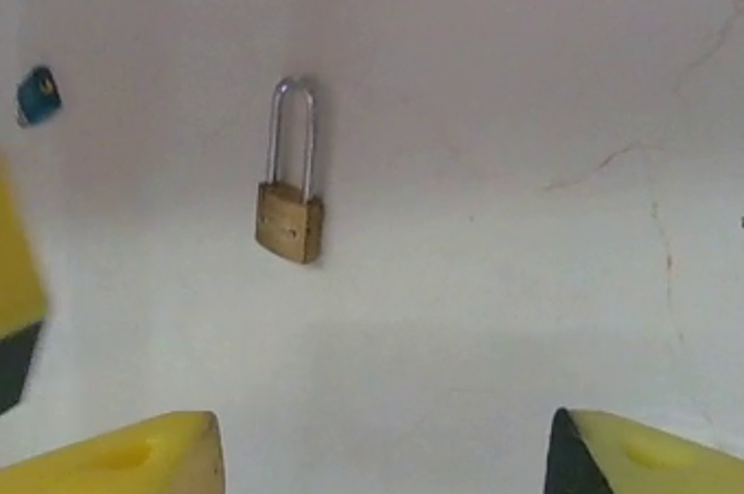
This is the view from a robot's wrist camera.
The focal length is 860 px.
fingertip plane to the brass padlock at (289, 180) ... 240 millimetres
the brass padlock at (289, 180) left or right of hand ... left
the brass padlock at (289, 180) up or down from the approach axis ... down
